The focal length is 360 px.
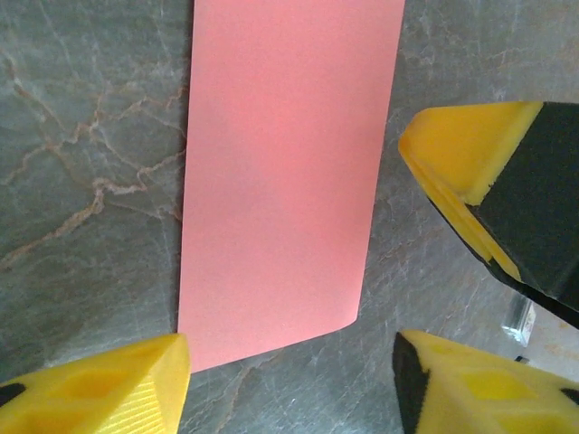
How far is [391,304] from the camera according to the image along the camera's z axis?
8.92 inches

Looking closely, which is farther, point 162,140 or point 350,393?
point 350,393

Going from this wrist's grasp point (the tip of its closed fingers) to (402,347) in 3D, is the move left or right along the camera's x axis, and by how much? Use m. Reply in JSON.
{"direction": "right", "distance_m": 0.027}

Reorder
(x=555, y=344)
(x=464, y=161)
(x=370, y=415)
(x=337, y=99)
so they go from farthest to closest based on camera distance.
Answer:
(x=555, y=344) → (x=370, y=415) → (x=337, y=99) → (x=464, y=161)

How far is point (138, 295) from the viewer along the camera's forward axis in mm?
110

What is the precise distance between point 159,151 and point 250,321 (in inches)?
3.00

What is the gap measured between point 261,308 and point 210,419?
4.7 cm

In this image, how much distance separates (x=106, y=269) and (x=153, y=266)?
0.55 inches

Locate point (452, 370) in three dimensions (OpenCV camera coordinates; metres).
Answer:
(0.032, 0.029, 0.068)

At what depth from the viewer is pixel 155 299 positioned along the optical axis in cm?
11.3

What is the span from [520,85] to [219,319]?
0.350 m

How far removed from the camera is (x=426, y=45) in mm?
200

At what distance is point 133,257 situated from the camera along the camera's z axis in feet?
0.349

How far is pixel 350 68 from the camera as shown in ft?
0.519

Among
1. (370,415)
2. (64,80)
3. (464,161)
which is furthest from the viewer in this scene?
(370,415)

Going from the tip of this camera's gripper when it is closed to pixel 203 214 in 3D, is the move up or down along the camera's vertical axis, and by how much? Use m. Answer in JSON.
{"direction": "up", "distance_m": 0.036}

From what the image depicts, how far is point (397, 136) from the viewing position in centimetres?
19.6

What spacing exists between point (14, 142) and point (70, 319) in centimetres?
4.8

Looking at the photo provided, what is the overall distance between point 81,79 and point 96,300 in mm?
60

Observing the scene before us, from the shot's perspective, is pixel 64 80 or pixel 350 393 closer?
pixel 64 80

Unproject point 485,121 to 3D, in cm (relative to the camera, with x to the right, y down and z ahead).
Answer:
(6.2, -3.0, 10.9)

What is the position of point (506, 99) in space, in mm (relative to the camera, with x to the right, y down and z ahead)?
(192, -103, 306)

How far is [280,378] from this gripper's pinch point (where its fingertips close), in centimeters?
8.1

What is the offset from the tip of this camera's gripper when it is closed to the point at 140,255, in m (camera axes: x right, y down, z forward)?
(-0.045, -0.023, 0.014)

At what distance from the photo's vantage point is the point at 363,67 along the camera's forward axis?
165 mm

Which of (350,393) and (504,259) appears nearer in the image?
(504,259)

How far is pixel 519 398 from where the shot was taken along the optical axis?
6.1cm
